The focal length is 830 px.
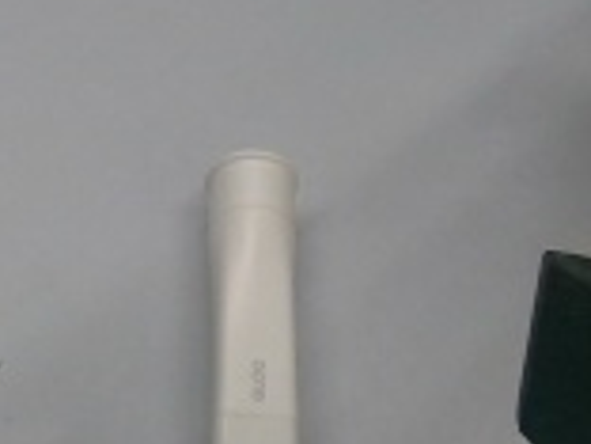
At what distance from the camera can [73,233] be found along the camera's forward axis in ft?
0.773

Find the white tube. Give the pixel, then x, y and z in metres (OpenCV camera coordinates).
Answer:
(255,320), at (-0.010, 0.025, 0.203)

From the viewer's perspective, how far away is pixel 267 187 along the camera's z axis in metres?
0.227

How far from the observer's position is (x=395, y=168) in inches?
10.69

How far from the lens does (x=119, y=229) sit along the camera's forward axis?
240 millimetres

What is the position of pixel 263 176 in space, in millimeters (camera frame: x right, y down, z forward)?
(-10, -12, 228)

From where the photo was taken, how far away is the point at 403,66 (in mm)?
303

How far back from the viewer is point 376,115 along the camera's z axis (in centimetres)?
28.5

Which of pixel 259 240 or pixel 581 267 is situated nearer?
pixel 581 267

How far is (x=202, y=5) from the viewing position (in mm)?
308

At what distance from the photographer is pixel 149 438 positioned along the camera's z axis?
201mm

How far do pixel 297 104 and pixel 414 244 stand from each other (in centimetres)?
6.5

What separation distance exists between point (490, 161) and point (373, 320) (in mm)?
78

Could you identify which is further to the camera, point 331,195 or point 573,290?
point 331,195

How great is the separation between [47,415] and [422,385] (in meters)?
0.099

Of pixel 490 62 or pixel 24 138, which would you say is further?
pixel 490 62

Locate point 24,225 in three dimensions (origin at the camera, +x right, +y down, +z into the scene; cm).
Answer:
(-8.0, 0.1, 23.5)

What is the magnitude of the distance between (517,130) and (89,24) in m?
0.153
